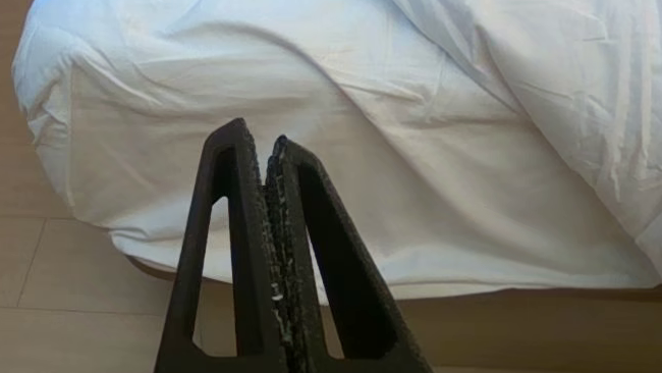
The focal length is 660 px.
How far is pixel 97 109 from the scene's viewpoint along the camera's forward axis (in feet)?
1.940

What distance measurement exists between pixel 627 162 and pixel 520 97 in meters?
0.096

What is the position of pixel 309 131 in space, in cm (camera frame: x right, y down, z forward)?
(-2.3, -5.0, 60.3)

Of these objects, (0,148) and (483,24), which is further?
(0,148)

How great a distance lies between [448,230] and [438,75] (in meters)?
0.167

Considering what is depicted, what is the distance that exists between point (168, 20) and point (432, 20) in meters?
0.233

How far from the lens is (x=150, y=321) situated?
97.1 centimetres

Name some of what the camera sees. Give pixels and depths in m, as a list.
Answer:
- duvet (631, 21): 0.561 m

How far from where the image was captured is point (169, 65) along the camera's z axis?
57.5cm

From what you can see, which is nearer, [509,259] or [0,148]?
[509,259]

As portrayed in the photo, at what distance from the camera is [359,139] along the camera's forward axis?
0.607 m

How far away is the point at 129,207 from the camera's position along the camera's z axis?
67.2 centimetres

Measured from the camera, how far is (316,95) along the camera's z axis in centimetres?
58.5

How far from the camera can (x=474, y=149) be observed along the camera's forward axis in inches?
24.65

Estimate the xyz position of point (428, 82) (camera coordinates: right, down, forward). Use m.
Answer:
(0.080, -0.090, 0.590)

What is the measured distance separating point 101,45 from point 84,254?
0.568 metres

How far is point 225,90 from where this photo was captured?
58.4cm
